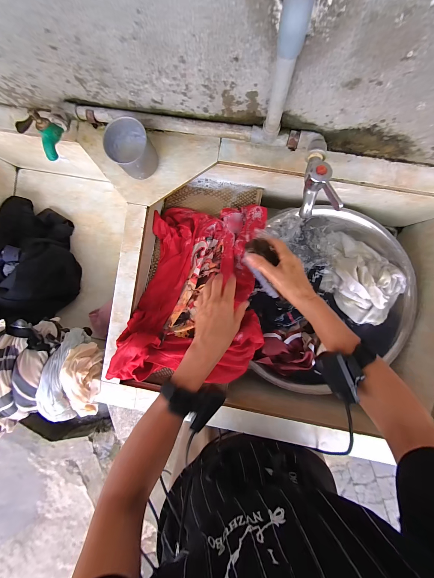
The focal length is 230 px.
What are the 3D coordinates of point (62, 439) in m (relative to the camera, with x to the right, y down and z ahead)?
(-0.938, 0.914, 1.383)

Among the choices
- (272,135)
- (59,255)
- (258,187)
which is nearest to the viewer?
(272,135)

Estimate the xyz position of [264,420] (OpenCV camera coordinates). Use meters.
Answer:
(0.093, 0.257, 0.445)

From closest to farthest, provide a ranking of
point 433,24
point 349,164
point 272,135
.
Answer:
point 433,24 < point 272,135 < point 349,164

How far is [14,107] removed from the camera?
1.458ft

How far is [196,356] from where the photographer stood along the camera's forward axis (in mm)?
341

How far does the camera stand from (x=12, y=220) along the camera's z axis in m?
0.618

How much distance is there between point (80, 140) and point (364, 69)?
1.519ft

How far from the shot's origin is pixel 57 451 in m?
1.360

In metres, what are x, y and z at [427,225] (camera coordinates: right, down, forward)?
(0.473, -0.142, 0.513)

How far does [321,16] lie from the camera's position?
8.12 inches

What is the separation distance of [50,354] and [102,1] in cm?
51.6

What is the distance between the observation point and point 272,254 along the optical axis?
0.431 metres

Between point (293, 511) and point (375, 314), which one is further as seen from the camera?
point (375, 314)

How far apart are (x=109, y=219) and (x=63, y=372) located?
426 millimetres

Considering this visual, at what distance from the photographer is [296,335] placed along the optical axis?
1.704 feet

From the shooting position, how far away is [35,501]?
1432 millimetres

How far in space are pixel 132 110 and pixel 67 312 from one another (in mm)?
539

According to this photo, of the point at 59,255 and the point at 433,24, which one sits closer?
the point at 433,24

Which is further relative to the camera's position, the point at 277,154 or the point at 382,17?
the point at 277,154

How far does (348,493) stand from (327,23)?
1.806 meters

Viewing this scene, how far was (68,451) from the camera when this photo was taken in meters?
1.366

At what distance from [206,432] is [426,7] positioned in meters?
0.690
